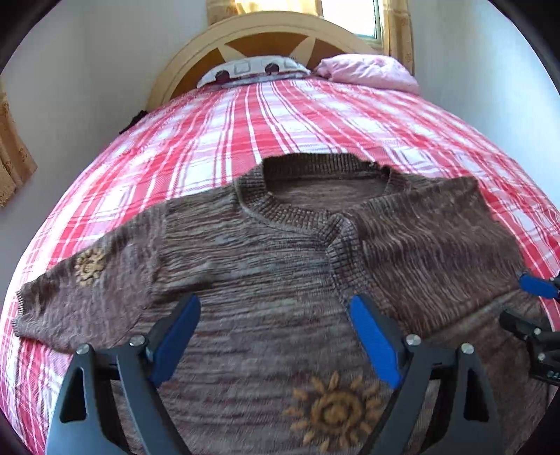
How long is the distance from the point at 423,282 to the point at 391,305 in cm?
3.8

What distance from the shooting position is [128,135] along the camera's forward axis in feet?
2.06

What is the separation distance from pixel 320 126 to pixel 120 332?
1.476ft

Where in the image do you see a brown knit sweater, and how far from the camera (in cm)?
(266,251), 17.3 cm

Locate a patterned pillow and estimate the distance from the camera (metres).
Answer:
(252, 70), 0.914 metres

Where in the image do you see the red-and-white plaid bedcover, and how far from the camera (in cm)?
[217,133], 40.3 cm

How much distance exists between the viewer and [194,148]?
0.35m

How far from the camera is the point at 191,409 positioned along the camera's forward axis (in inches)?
3.79

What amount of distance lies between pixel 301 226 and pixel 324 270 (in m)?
0.05

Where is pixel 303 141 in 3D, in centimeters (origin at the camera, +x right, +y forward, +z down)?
(4.7, 31.5, -15.5)

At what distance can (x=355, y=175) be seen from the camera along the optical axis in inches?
9.13

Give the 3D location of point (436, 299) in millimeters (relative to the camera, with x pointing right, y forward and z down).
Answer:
(125, 124, 47)

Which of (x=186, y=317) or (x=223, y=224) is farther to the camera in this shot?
(x=223, y=224)

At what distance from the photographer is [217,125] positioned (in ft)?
1.49

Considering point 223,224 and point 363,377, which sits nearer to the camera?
point 363,377

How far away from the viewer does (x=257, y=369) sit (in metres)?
0.12

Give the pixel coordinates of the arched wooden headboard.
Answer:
(266, 35)

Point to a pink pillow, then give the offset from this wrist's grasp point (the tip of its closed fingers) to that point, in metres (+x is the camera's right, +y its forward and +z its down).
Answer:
[368,71], offset (0.506, 0.672, -0.927)

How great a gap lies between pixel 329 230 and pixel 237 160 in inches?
7.10

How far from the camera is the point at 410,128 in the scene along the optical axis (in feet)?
1.24

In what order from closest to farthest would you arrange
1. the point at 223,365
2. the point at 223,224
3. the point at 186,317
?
the point at 186,317
the point at 223,365
the point at 223,224

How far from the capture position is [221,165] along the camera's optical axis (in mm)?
284
